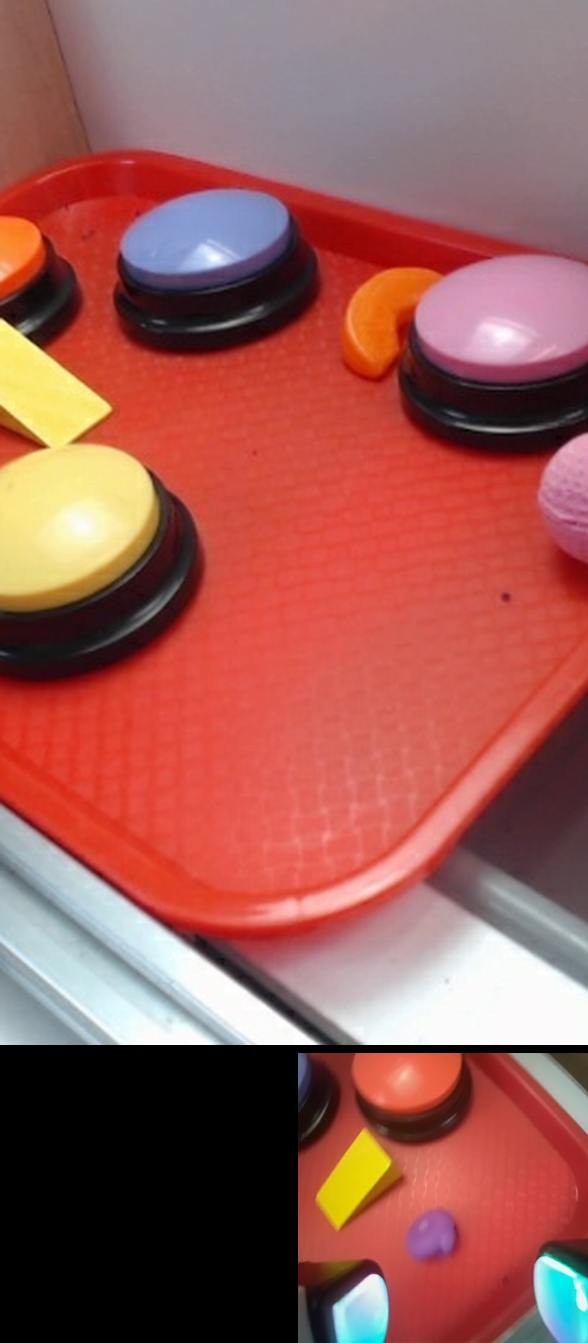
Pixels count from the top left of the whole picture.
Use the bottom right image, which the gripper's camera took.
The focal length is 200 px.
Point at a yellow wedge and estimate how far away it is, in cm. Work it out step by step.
Pixel: (357, 1186)
Edges: (337, 1163), (371, 1202)
Apparent size = sqrt((371 - 337)**2 + (1202 - 1163)**2) = 52 px
Actual size ~ 3.4 cm
Distance from the camera = focal length * actual size / apparent size = 200 * 3.4 / 52 = 13.1 cm
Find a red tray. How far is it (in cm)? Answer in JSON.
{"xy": [533, 1173], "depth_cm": 15.0}
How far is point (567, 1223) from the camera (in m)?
0.144
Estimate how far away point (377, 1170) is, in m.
0.123
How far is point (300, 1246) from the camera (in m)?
0.137
